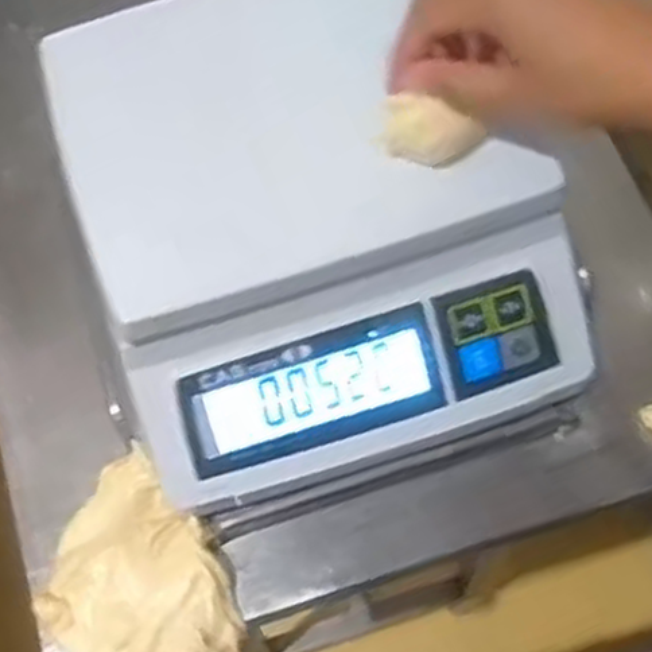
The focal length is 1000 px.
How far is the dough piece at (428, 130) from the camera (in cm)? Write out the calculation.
Edge pixels: (383, 106), (487, 137)
True size ≈ 5.2 cm
Size in pixels = √((487 - 383)² + (137 - 106)²) = 109 px
Distance = focal length × true size / size in pixels = 1000 × 5.2 / 109 = 47.7 cm
